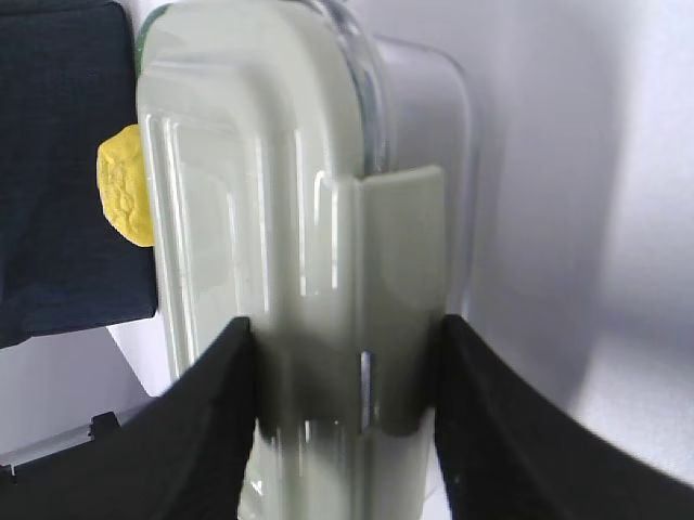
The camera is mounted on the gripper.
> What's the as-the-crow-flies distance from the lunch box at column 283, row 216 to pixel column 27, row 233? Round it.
31 cm or so.
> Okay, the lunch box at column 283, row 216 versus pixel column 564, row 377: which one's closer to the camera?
The lunch box at column 283, row 216 is closer.
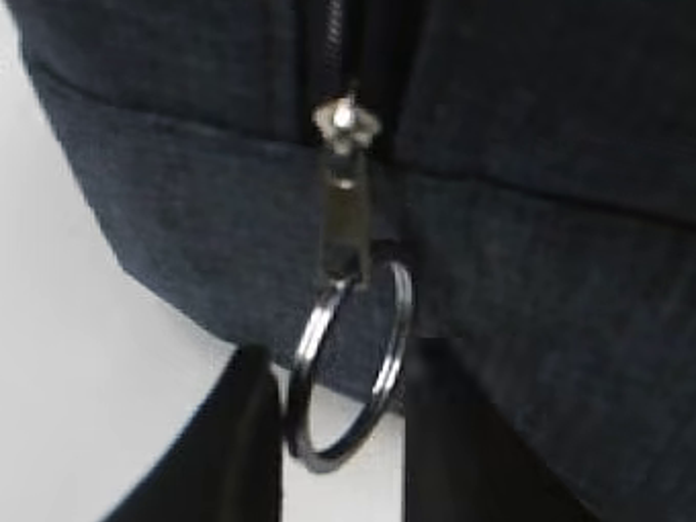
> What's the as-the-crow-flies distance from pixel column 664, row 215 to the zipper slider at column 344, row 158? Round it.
3 cm or so.
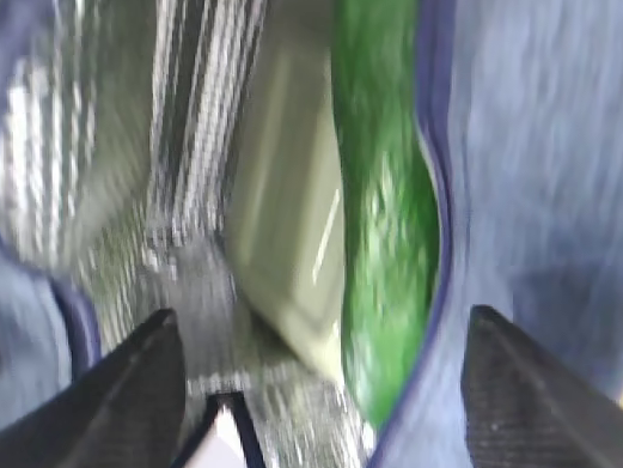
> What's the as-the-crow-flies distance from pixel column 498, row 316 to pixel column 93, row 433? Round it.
7 cm or so.
